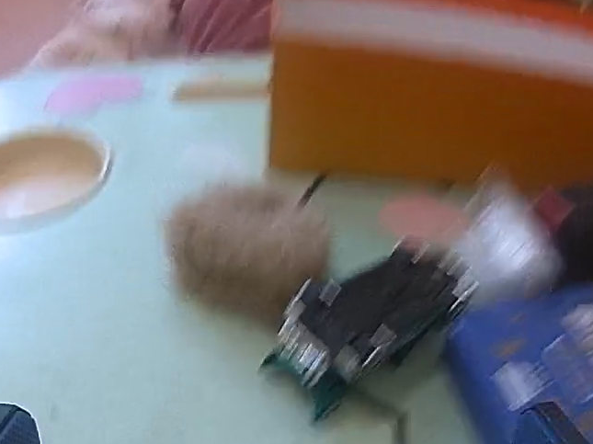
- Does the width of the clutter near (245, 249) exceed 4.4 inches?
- no
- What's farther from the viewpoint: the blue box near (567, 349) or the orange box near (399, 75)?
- the orange box
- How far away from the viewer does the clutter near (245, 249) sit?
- 0.185 meters
